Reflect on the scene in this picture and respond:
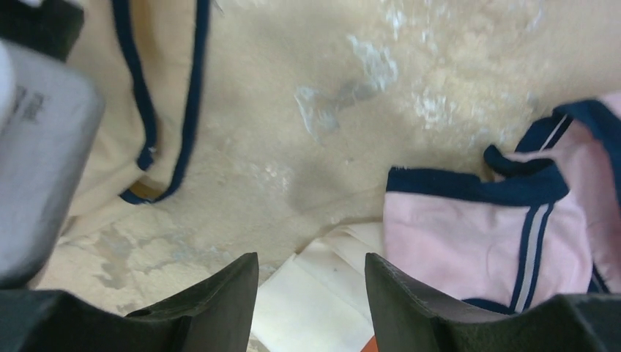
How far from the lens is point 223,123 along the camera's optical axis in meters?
0.18

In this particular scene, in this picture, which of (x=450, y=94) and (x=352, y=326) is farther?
(x=352, y=326)

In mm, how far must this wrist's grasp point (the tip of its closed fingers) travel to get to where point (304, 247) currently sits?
55

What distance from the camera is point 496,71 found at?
159 millimetres

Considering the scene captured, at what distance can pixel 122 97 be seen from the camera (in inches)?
7.22

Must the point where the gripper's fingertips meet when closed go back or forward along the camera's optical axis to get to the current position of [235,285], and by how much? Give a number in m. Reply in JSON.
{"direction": "back", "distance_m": 0.044}

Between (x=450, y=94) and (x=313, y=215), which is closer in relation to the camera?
(x=450, y=94)

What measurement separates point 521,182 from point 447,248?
52 millimetres

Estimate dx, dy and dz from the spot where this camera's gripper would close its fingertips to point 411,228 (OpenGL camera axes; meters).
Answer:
(0.053, 0.010, -0.024)

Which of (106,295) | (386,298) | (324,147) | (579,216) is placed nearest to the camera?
(386,298)

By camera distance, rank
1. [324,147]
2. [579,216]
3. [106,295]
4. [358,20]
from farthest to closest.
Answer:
1. [106,295]
2. [324,147]
3. [358,20]
4. [579,216]

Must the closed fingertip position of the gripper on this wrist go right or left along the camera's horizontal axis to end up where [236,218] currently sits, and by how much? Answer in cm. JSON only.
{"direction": "left", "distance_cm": 4.8}

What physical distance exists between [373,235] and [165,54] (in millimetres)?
155

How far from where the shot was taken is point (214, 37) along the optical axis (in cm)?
17.0

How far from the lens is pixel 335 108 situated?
0.17 metres

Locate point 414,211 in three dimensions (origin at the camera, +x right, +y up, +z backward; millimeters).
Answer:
(52, -17, -168)

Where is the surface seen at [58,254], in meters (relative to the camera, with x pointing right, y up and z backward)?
(-0.184, -0.053, -0.225)

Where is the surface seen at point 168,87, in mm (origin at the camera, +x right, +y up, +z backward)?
(-84, 53, -181)

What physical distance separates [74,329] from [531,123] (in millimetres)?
196

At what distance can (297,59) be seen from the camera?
169mm

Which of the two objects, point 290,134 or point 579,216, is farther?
point 290,134

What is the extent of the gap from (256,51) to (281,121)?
0.04 m

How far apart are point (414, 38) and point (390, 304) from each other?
12.8 centimetres

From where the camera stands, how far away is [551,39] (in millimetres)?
152

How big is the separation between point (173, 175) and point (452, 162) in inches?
6.49

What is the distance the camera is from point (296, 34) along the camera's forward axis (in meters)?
0.17

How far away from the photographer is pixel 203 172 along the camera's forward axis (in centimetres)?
19.4
